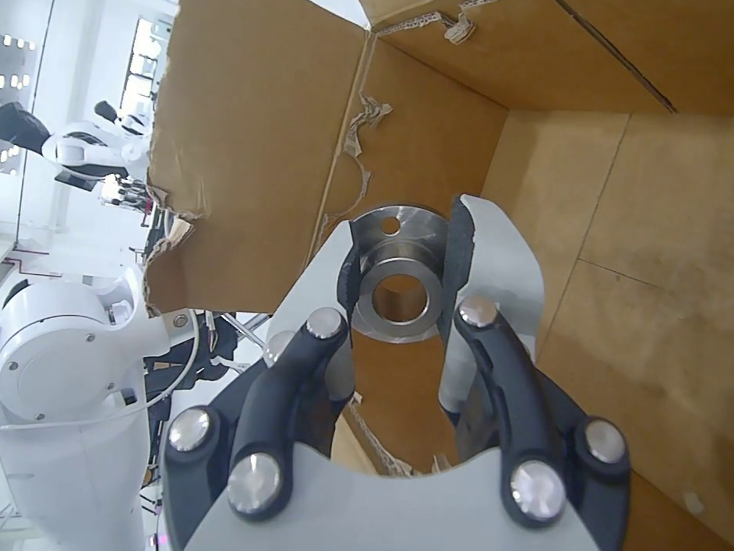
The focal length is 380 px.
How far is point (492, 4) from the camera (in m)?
0.176
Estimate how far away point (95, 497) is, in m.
0.291
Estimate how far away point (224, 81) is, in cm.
23.9
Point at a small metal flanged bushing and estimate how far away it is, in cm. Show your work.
Pixel: (400, 240)
Endpoints: (399, 205), (399, 343)
Size in pixels = 343 - 205 = 138 px
Real size ≈ 4.9 cm
Depth = focal length × real size / size in pixels = 380 × 4.9 / 138 = 13.5 cm
